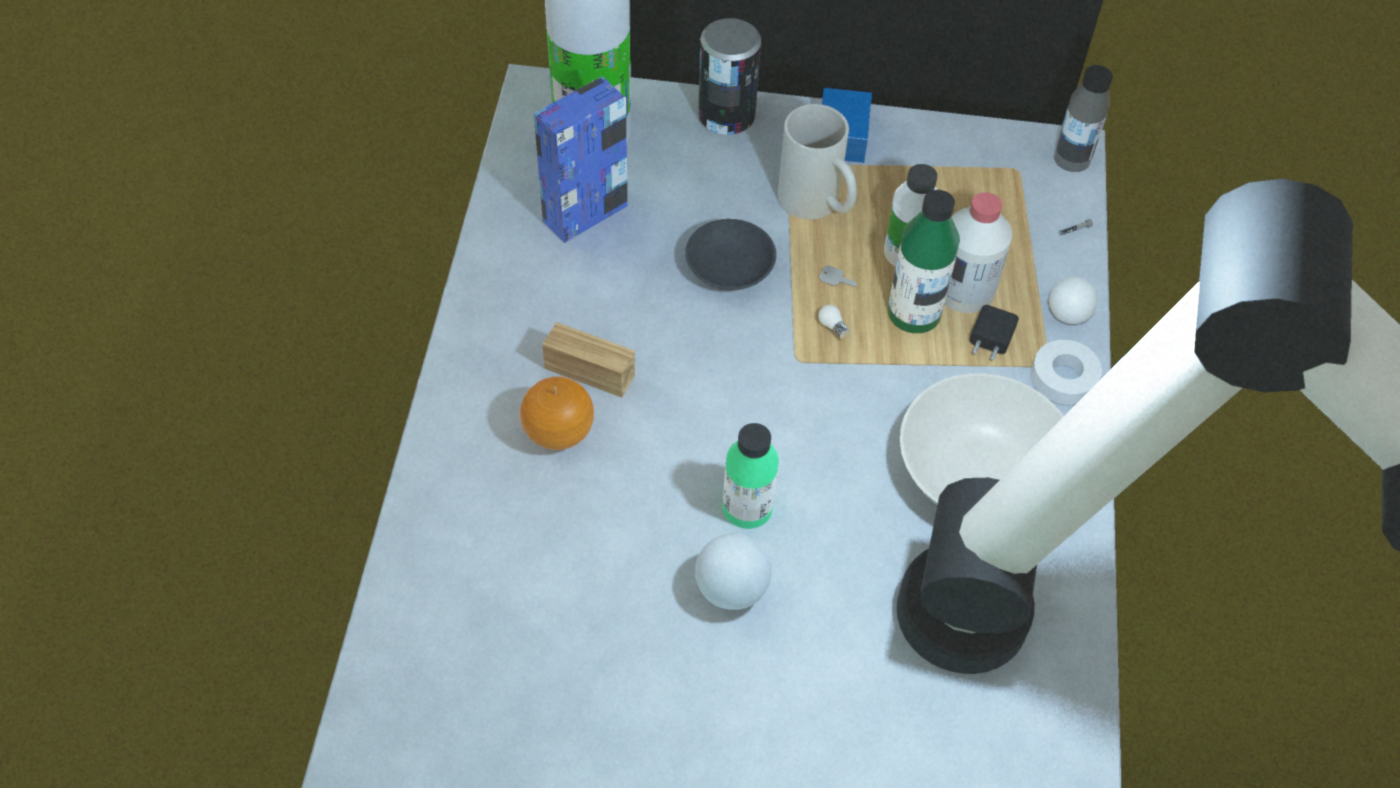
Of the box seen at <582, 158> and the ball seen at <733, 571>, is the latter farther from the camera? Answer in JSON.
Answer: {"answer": false}
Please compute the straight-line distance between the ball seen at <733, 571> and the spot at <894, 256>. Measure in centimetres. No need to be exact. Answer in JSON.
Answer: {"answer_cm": 45}
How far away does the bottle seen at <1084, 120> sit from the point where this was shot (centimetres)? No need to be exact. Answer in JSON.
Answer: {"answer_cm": 171}
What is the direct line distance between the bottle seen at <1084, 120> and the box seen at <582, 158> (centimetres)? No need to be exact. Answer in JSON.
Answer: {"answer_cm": 55}
